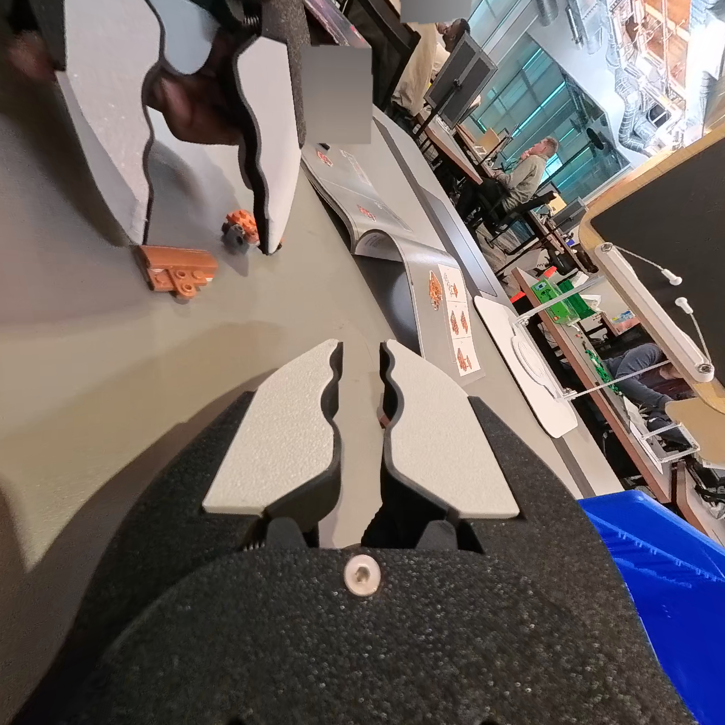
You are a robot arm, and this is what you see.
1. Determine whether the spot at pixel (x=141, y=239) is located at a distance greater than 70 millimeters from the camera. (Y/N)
Y
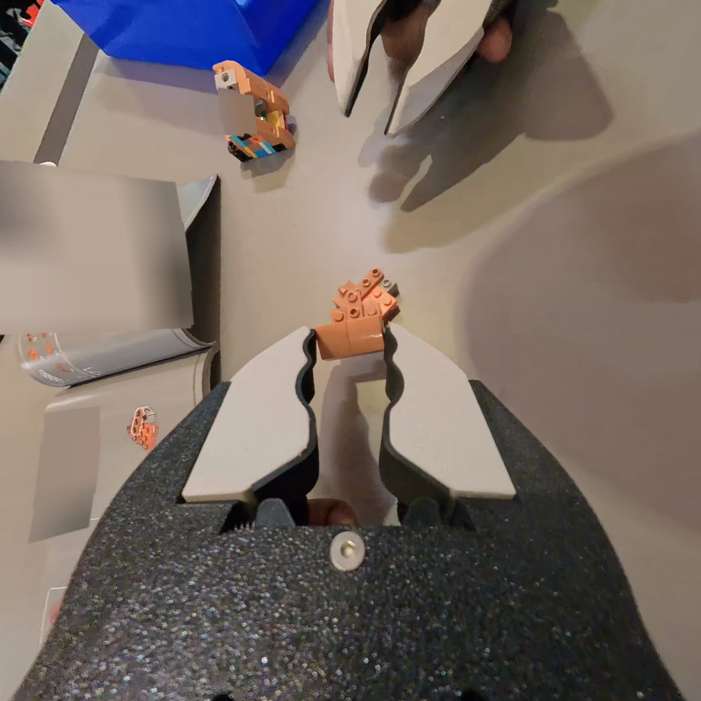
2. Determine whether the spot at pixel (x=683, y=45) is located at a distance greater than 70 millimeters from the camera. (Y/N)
Y
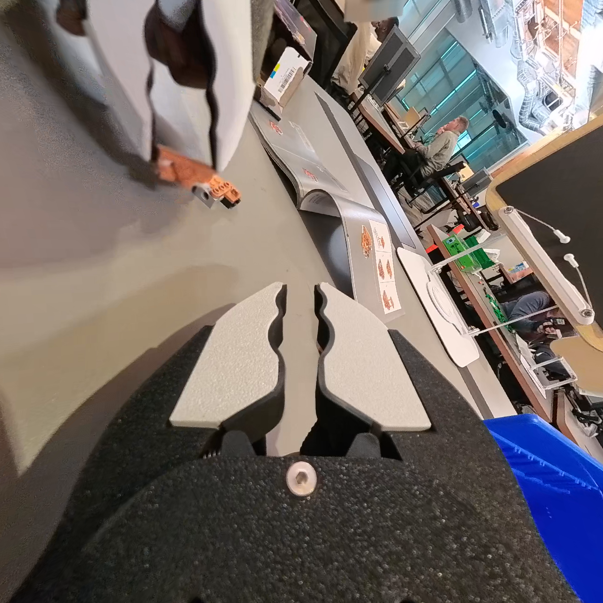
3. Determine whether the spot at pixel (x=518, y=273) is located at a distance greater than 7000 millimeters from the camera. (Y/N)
N
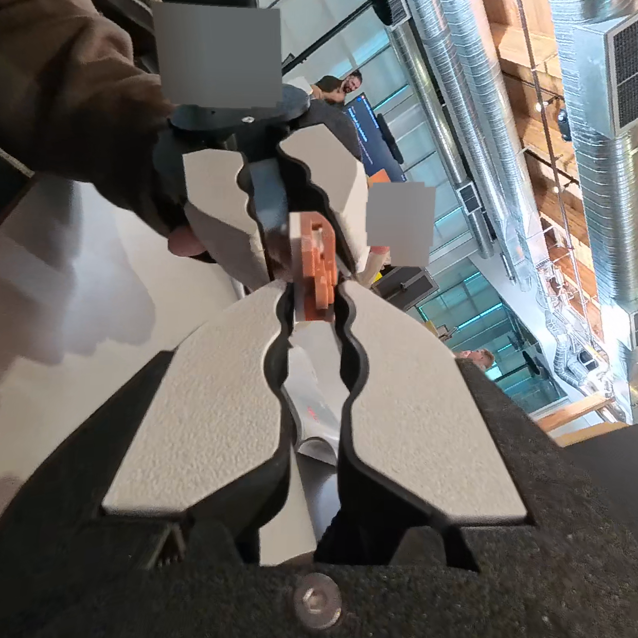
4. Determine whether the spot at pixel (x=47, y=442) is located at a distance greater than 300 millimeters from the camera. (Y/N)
N
